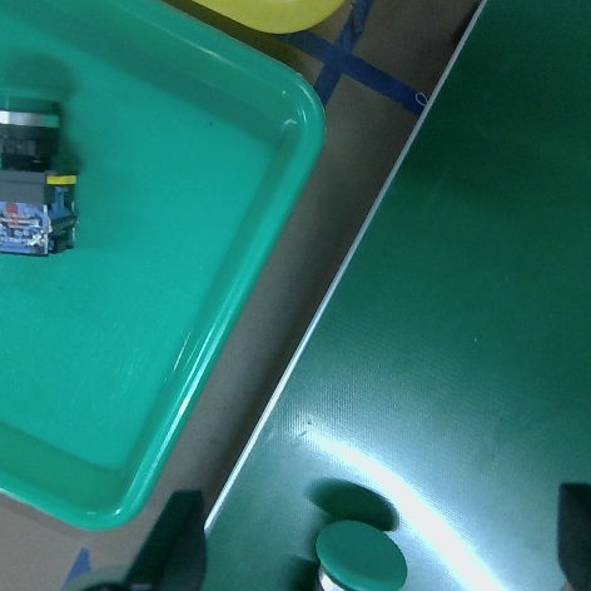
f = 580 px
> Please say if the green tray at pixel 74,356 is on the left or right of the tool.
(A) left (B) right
(A)
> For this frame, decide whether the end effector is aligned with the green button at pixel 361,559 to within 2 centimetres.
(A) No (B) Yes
(A)
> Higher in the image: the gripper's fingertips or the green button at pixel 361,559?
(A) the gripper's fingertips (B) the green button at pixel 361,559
(A)
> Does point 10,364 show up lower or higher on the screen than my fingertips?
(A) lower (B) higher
(B)
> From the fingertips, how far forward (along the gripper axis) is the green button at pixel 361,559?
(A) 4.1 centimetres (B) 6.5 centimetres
(B)
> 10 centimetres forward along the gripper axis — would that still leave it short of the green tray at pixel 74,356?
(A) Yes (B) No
(A)
